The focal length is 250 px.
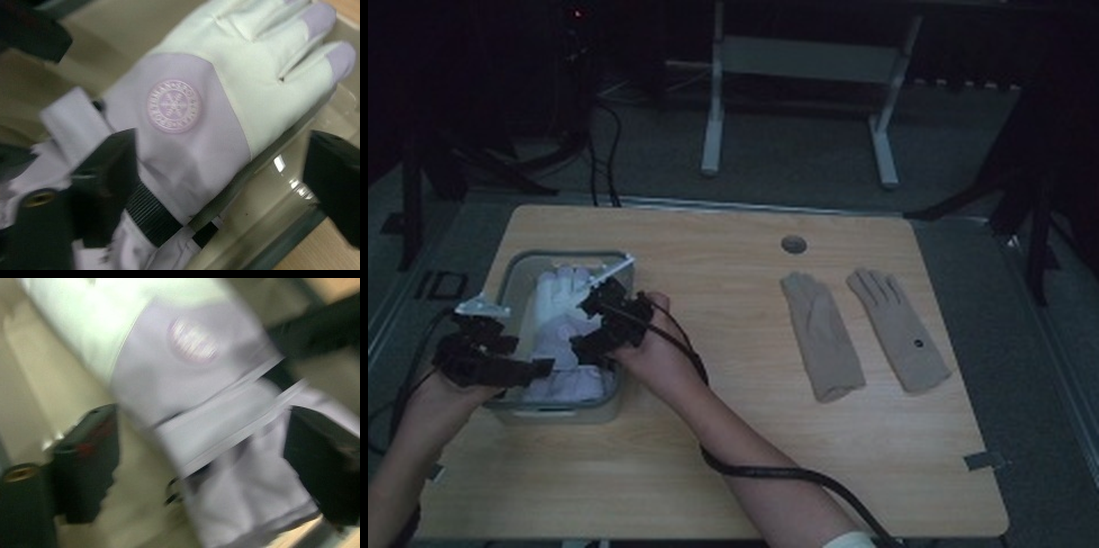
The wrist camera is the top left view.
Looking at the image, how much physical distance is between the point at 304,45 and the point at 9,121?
0.691ft

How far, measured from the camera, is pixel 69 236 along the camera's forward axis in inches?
2.06

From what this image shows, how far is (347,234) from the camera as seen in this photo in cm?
6.7

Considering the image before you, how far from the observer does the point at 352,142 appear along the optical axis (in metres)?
0.18

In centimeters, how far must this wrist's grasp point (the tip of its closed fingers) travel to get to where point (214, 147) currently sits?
1.6

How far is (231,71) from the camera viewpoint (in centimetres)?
13.6

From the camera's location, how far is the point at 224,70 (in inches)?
5.37

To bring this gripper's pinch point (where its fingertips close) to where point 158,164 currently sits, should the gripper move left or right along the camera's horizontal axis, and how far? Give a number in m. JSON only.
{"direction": "left", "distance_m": 0.028}

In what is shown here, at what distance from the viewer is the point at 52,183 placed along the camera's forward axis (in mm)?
145

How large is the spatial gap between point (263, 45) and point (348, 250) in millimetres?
148

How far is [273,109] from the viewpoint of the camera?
129mm

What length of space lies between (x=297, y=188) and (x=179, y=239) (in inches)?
4.07

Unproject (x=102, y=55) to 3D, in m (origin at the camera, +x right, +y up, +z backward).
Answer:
(-0.065, 0.066, -0.209)

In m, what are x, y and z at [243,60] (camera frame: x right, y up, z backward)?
(0.037, 0.043, -0.138)

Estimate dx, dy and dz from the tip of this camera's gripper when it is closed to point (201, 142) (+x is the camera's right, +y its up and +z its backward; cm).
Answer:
(-0.5, 0.3, -1.9)

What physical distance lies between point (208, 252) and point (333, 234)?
0.09m

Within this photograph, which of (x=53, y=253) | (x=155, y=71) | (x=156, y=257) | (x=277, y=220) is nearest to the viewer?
(x=53, y=253)

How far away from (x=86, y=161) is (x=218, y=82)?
0.287ft

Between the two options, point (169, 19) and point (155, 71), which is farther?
point (169, 19)

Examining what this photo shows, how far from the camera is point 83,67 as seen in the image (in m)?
0.20

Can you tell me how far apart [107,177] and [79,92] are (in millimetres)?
92

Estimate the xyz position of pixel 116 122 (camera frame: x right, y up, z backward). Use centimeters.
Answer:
(-3.5, 0.7, -13.8)

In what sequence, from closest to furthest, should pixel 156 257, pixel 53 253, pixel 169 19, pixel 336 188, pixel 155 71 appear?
pixel 53 253 → pixel 336 188 → pixel 156 257 → pixel 155 71 → pixel 169 19

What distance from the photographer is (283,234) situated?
10.1 cm

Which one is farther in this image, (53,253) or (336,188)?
(336,188)

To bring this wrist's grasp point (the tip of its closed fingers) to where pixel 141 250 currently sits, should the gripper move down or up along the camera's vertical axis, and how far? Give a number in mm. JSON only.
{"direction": "down", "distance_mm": 47}

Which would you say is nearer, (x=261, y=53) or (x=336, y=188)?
(x=336, y=188)
